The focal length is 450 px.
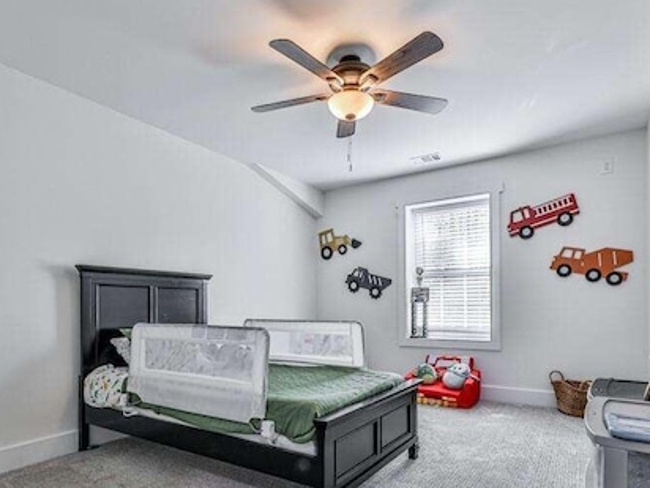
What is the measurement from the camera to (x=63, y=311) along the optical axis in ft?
10.1

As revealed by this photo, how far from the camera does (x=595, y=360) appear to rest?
3982 mm

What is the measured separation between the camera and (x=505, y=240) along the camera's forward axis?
453 centimetres

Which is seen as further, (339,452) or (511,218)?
(511,218)

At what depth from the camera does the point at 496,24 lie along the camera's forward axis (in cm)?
242

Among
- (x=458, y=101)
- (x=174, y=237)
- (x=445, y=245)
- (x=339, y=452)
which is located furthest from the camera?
(x=445, y=245)

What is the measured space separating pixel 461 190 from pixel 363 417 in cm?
320

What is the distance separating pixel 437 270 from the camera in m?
5.03

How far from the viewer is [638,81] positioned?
3061 millimetres

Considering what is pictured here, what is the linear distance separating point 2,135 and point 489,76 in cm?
311

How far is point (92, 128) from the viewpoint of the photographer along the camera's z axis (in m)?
3.34

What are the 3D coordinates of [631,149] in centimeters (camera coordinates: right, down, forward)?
(268, -82, 396)

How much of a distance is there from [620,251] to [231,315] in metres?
3.61

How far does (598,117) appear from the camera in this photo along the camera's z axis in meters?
3.67

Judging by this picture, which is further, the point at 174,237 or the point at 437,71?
the point at 174,237

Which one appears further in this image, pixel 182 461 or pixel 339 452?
pixel 182 461

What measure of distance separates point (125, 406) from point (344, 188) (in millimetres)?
3673

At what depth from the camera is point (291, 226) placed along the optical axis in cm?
539

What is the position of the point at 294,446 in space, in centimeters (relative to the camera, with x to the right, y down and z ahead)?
(-14, 95, 206)

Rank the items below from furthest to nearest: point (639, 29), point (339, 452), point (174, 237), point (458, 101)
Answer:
point (174, 237), point (458, 101), point (639, 29), point (339, 452)

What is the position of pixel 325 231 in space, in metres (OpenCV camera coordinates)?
(0.01, -0.15, 5.74)

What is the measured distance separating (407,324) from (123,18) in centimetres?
390

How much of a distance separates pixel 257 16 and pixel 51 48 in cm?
129
